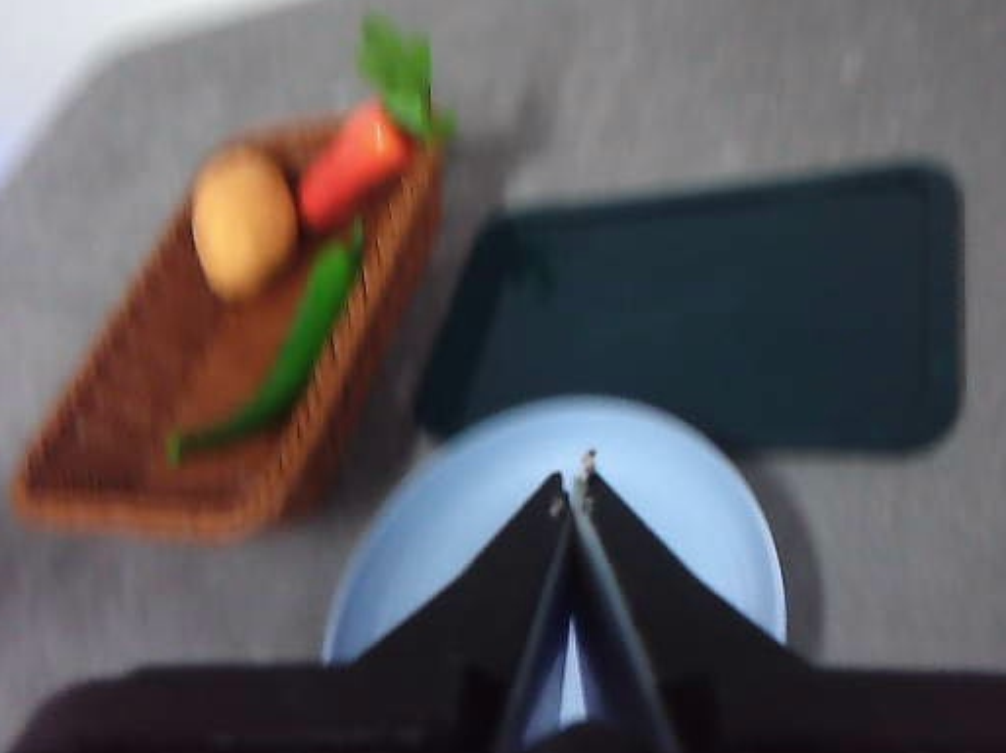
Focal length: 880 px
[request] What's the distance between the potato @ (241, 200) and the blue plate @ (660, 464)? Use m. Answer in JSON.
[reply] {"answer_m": 0.309}
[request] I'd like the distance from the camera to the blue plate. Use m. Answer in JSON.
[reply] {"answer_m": 0.387}
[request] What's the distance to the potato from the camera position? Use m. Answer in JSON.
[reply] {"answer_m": 0.531}
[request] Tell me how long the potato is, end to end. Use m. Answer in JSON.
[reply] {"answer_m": 0.098}
